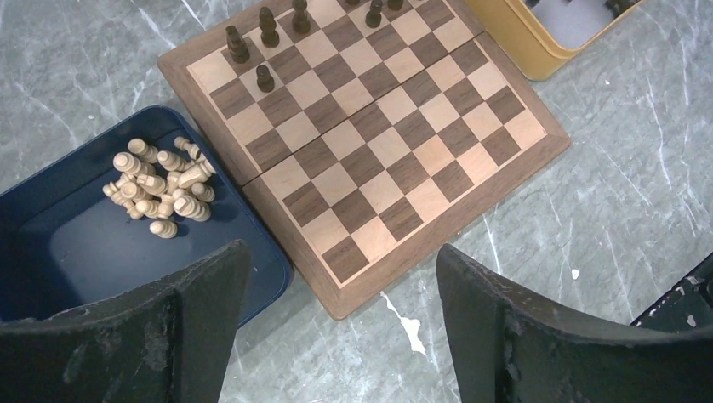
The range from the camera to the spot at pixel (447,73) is 35.9 centimeters.
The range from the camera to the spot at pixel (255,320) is 32.8 centimeters.
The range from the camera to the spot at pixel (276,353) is 32.5 centimeters.
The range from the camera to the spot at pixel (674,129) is 40.6 centimeters.
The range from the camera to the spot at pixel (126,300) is 8.6 centimeters.
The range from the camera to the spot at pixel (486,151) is 35.1 centimeters.
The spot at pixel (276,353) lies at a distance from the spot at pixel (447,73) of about 30.7 centimeters.
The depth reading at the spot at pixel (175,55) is 33.4 centimeters.
